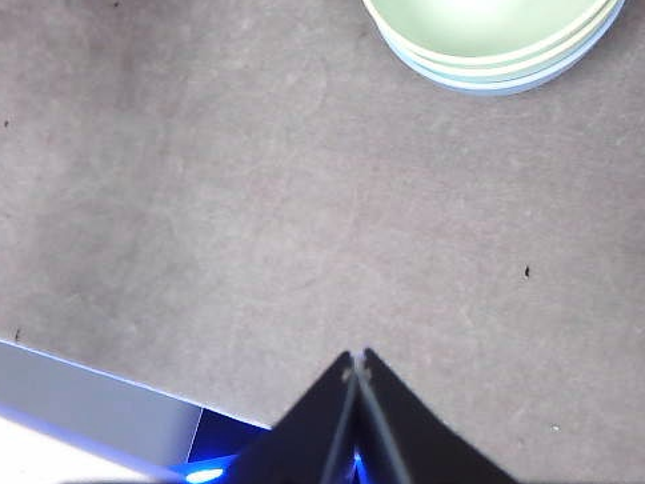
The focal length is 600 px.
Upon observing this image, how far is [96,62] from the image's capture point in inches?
17.85

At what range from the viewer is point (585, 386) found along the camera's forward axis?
320mm

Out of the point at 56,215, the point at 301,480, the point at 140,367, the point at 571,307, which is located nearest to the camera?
the point at 301,480

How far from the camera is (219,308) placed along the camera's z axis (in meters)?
0.40

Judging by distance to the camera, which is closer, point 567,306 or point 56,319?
point 567,306

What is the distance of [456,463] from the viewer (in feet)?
0.27

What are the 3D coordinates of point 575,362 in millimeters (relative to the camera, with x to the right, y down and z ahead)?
(139, 66, 323)

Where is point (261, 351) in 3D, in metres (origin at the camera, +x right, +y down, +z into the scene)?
(-0.038, 0.070, 0.383)

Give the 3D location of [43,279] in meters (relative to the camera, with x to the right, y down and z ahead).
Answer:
(-0.198, 0.027, 0.442)

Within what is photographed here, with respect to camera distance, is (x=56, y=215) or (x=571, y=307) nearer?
(x=571, y=307)

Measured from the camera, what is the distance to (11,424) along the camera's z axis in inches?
17.09

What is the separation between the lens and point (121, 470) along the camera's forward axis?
406 millimetres

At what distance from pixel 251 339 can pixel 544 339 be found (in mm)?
179

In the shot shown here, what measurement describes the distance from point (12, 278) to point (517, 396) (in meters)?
0.36

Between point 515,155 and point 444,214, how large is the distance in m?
0.05

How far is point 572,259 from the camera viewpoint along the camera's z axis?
0.33 m

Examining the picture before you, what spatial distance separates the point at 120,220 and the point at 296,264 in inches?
5.30

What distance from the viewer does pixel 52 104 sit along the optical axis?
18.15 inches

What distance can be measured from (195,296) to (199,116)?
0.12m

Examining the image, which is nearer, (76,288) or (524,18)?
(524,18)

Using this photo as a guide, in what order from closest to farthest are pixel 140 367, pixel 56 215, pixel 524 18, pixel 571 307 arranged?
pixel 571 307, pixel 524 18, pixel 140 367, pixel 56 215

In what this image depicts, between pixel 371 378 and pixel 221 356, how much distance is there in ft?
0.95

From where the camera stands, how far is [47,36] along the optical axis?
472 millimetres
